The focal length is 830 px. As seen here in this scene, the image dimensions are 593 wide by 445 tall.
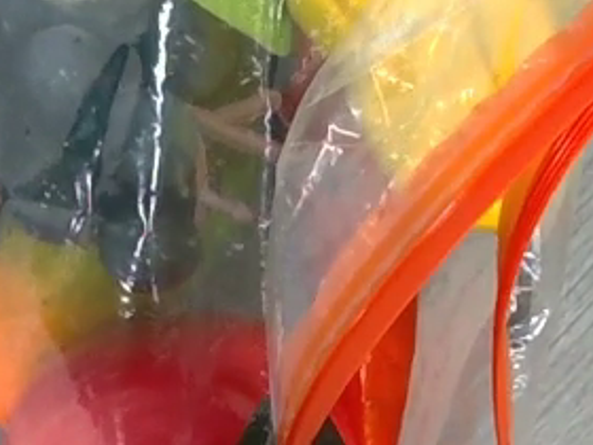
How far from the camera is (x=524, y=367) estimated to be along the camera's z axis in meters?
0.23

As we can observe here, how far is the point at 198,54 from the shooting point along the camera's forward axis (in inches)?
6.19

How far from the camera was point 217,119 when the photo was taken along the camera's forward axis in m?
0.16

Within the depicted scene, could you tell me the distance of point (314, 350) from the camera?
4.47 inches

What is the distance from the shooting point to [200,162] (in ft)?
0.53

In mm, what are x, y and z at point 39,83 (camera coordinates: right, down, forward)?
(-48, -26, 160)

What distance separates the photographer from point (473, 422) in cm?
23.1

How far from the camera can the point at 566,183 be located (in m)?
0.23

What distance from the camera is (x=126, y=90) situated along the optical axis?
159 mm

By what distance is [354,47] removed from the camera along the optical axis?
0.482ft

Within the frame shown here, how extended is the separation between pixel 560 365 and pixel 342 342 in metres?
0.14

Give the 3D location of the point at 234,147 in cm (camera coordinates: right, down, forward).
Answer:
(-1.2, -1.4, 16.2)

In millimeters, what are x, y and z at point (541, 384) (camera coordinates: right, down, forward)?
(69, 46, 230)
